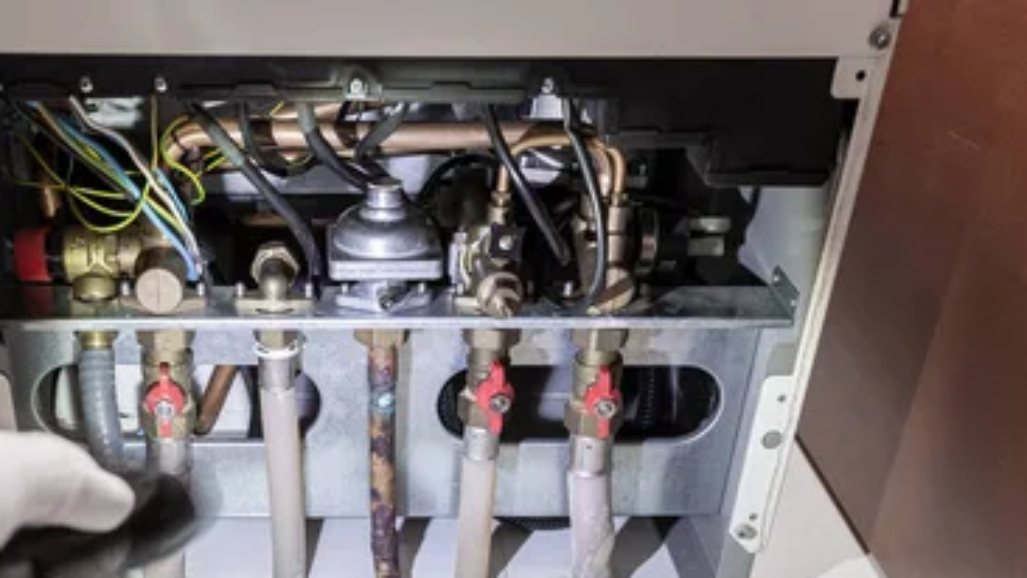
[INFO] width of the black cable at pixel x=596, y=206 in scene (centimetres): 0.6
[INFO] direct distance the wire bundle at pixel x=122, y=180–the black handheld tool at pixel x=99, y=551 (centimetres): 37.1
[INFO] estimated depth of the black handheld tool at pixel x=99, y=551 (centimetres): 68.9
